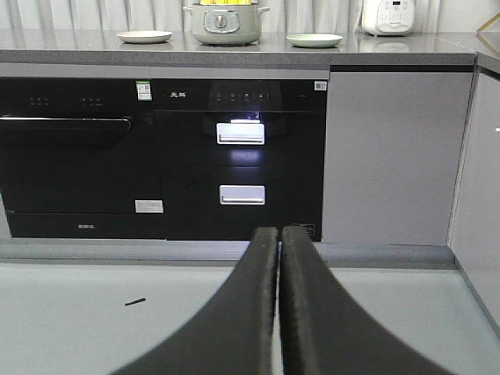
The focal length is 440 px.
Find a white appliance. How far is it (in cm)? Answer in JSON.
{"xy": [389, 1], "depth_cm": 173.3}
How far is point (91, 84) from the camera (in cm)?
146.2
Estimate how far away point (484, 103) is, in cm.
133.5
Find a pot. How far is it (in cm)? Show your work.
Pixel: (217, 24)
Endpoints: (192, 24), (260, 24)
Apparent size = 260 − 192 = 68 px
Physical size ≈ 23.6 cm
Distance from the camera = focal length × physical size / apparent size = 440 × 23.6 / 68 = 152.7 cm
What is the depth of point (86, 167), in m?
1.568
